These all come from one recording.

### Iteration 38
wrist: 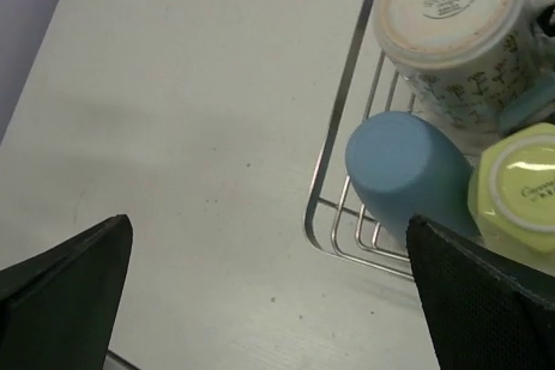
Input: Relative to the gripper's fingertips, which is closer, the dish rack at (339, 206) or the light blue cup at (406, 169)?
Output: light blue cup

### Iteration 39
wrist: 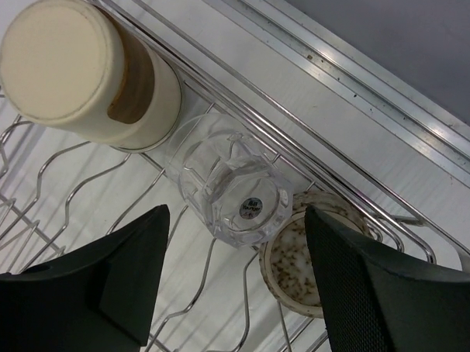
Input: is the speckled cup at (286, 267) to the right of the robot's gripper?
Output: yes
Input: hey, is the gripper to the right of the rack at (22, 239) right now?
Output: yes
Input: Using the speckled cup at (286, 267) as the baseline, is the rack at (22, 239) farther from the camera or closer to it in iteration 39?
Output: farther
